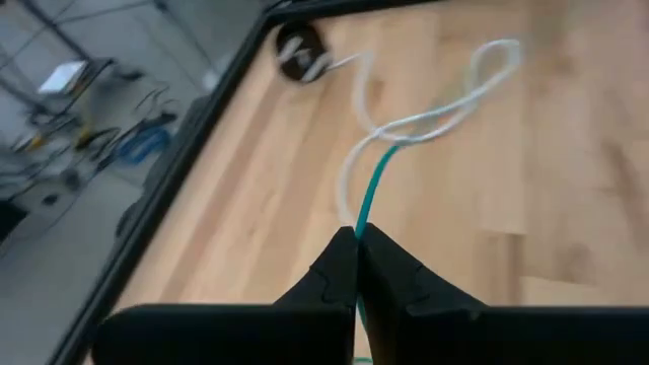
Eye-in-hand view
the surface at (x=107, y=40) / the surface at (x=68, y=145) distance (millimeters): 1298
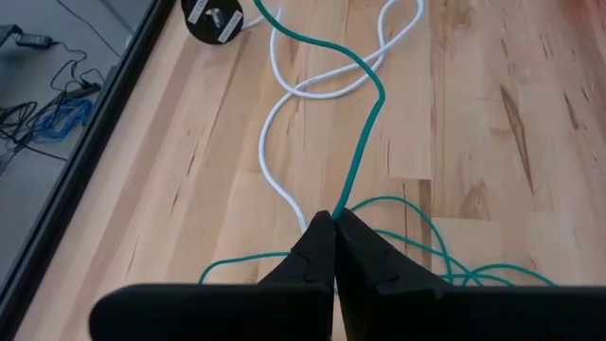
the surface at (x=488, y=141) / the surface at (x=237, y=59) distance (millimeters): 282
